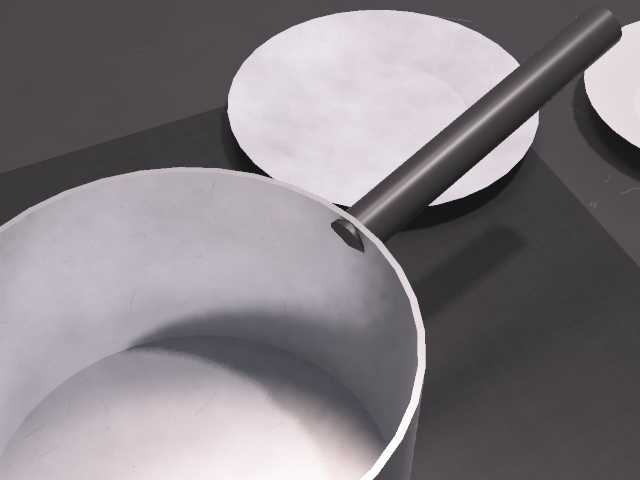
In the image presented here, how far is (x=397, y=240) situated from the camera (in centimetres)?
66.5

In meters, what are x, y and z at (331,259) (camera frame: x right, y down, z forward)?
(0.005, 0.009, 0.539)

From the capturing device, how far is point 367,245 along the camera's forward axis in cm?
51.0

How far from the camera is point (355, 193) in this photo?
26.43 inches

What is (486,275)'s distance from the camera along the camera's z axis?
64.6cm

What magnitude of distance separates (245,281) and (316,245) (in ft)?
0.18

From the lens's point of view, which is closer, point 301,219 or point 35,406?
point 301,219

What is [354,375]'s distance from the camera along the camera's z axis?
576mm

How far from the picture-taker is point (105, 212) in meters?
0.54

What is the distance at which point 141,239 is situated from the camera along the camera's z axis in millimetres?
560

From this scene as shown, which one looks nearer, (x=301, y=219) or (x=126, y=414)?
(x=301, y=219)

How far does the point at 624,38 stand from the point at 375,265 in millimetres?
336

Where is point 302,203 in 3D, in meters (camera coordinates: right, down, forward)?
(-0.008, -0.016, 0.528)

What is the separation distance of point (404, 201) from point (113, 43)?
34.2 centimetres

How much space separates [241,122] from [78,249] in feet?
0.62

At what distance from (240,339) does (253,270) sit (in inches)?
2.06

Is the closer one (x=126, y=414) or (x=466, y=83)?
(x=126, y=414)

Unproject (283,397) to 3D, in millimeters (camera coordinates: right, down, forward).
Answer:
(-18, 77, 585)

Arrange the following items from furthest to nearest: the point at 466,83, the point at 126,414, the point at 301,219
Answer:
the point at 466,83, the point at 126,414, the point at 301,219

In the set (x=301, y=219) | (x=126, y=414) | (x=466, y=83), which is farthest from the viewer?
(x=466, y=83)

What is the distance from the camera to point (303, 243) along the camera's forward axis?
1.790 ft

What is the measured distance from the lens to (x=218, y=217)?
55.4 centimetres

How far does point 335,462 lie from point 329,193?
170 mm
